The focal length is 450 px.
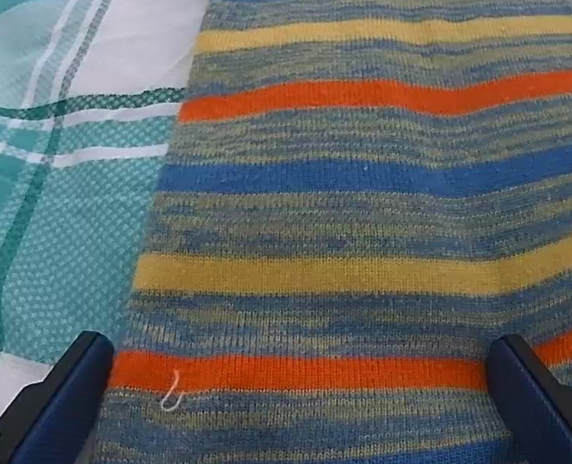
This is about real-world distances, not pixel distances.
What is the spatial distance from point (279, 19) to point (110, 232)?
8.8 centimetres

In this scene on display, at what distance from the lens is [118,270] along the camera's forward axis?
110 millimetres

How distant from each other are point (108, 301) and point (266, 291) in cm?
4.0

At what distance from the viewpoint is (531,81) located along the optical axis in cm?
11.6

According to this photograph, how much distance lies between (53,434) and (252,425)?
0.139 feet

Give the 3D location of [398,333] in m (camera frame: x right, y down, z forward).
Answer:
(0.025, 0.023, 0.097)

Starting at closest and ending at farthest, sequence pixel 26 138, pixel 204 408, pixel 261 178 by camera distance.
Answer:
pixel 204 408 → pixel 261 178 → pixel 26 138

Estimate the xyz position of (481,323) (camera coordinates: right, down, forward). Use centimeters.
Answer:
(4.7, 2.3, 9.9)

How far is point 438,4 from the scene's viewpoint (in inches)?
5.24

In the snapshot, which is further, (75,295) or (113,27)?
(113,27)

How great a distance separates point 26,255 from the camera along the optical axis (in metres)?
0.11

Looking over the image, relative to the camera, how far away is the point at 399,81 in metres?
0.12

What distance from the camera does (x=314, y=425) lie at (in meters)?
0.09

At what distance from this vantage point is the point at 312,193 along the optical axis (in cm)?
11.1

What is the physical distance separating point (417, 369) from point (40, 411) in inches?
3.17

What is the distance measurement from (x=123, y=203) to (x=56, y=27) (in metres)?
0.11

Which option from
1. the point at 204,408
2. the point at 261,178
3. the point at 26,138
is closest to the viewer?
the point at 204,408

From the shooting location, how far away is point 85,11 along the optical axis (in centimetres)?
16.7

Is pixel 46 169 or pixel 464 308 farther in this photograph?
pixel 46 169

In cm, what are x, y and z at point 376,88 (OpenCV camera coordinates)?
(2.6, -4.1, 12.2)

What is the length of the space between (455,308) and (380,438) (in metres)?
0.04

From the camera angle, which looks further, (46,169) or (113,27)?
(113,27)

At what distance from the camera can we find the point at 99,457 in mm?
85
